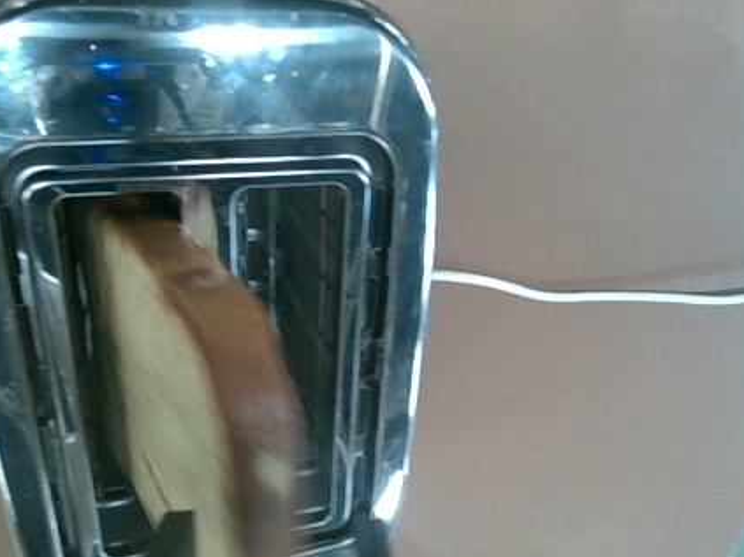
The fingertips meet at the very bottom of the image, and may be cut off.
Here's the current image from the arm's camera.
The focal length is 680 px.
(1) From this vantage point, how far off is the bread? Reply in plain English.
Solution: Roughly 16.8 centimeters from the viewpoint.
(2) Lateral offset, tool tip to the bread? Reply in plain English.
Solution: Roughly 1.9 centimeters left.
